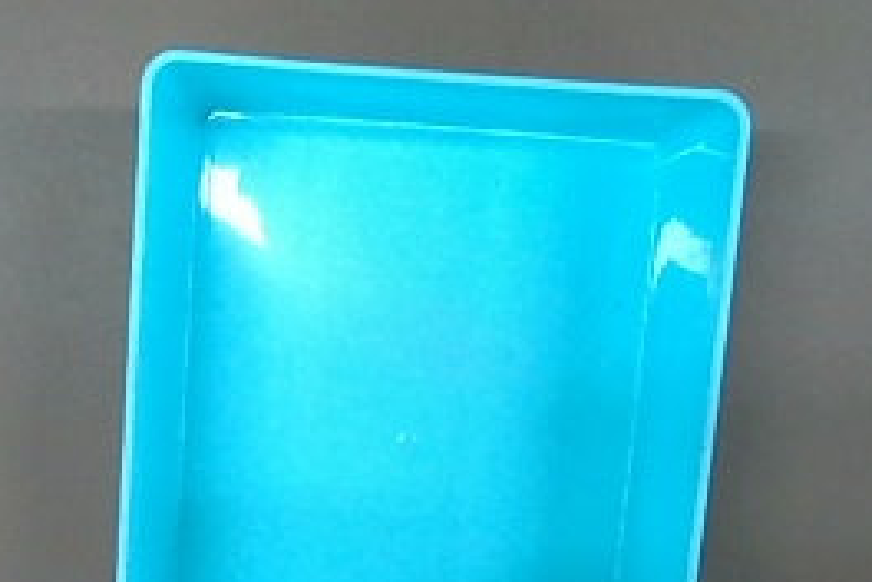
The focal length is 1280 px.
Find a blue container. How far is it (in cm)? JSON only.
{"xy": [421, 398], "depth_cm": 62.3}
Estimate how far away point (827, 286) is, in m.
0.615
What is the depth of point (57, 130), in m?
0.603
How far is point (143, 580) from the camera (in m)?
0.571
